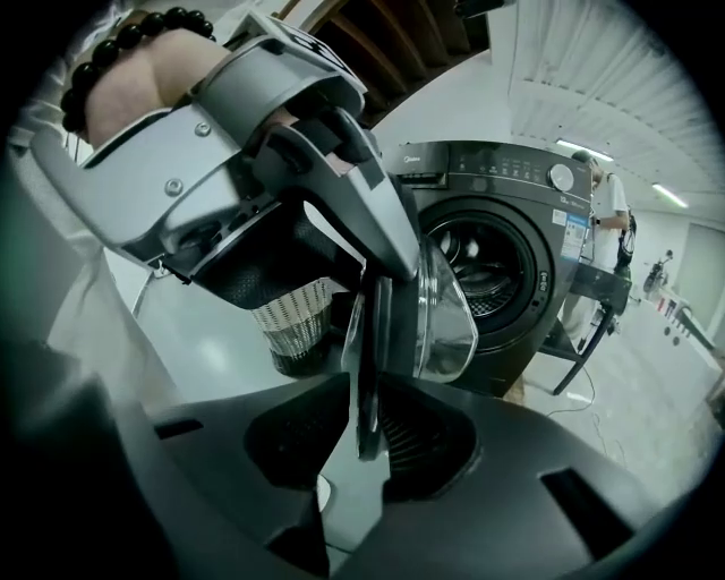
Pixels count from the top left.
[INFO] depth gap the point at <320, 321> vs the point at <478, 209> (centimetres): 32.5
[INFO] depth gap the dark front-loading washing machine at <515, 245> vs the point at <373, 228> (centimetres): 25.5
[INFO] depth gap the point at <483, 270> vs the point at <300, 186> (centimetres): 70.4
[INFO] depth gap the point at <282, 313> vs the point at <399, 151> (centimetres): 14.1
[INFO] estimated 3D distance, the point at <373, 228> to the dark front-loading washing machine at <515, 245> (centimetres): 47.1
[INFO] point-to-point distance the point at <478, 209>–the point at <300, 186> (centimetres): 45.4
